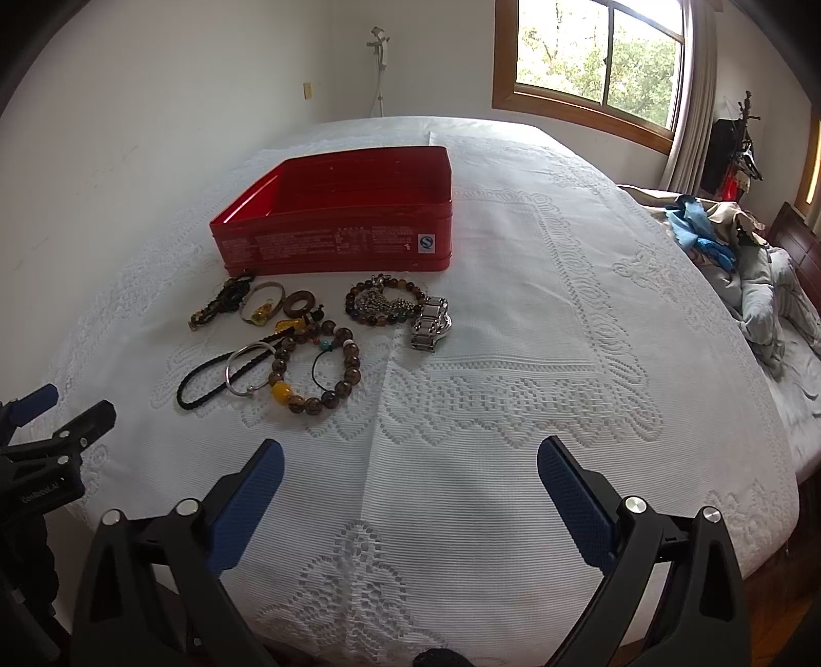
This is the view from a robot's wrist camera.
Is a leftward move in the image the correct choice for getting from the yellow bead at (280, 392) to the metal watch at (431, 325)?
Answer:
no
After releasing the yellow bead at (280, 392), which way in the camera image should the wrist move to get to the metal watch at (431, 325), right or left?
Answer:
right
